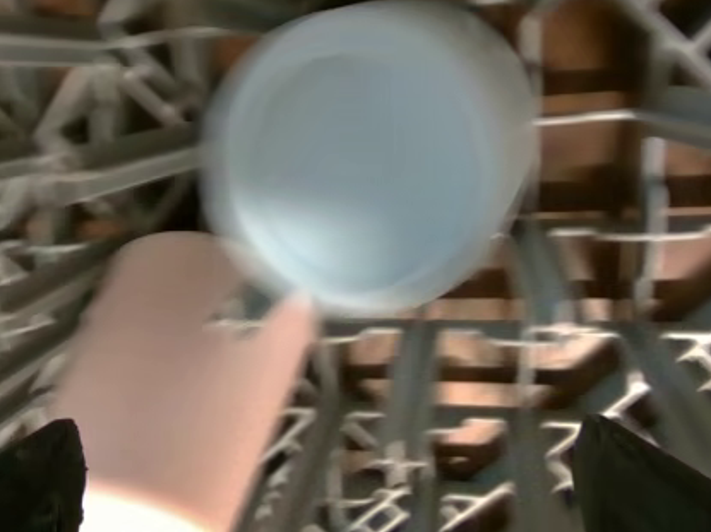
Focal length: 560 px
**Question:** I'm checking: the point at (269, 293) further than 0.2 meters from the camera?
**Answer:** no

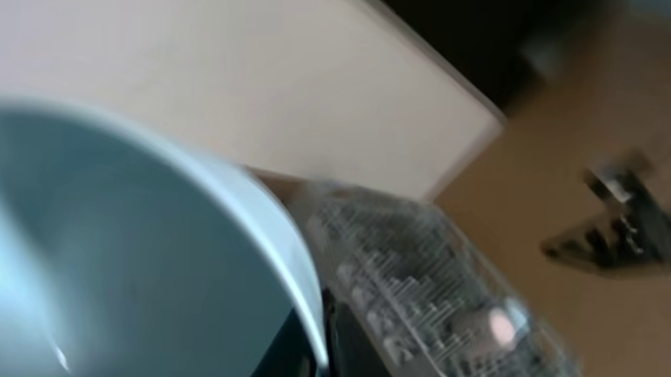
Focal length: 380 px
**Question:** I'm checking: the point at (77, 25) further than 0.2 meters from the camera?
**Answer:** yes

